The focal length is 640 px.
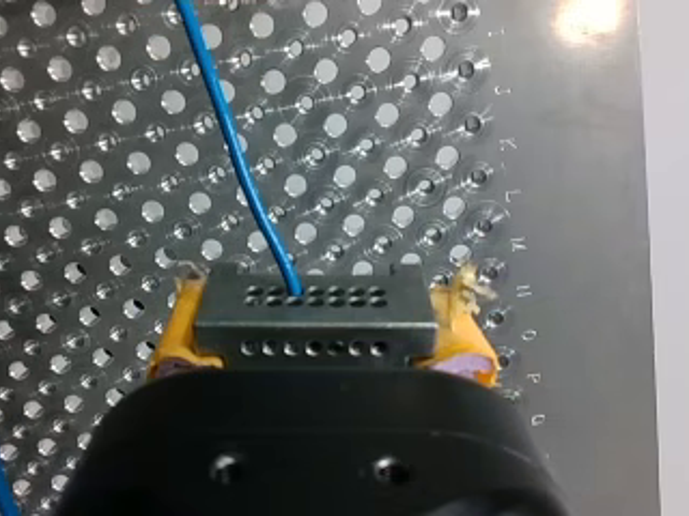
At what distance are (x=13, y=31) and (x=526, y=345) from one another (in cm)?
23.8

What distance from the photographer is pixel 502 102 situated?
0.25 metres

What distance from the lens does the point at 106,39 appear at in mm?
241

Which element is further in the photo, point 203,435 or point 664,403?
point 664,403

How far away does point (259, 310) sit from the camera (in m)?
0.12

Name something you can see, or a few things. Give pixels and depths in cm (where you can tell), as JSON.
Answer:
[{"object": "connector", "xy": [311, 299], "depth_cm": 11.9}, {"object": "perforated table", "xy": [20, 162], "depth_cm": 25.6}, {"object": "blue cable", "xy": [235, 138]}]

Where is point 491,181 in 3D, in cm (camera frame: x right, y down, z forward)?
(5.7, -3.0, 25.5)

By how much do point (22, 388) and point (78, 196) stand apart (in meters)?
0.10

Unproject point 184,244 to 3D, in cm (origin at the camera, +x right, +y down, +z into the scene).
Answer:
(-6.6, -0.6, 26.4)

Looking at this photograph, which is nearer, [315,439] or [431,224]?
[315,439]

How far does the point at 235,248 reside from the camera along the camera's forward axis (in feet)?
0.87

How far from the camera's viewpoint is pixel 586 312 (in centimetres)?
27.2

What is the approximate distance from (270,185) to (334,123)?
0.04 metres

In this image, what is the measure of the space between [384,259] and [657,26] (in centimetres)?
13.4

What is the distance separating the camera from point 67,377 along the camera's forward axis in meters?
0.28

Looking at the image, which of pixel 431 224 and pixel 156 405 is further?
pixel 431 224

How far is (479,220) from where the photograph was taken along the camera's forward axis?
0.852ft

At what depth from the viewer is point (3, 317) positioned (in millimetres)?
276
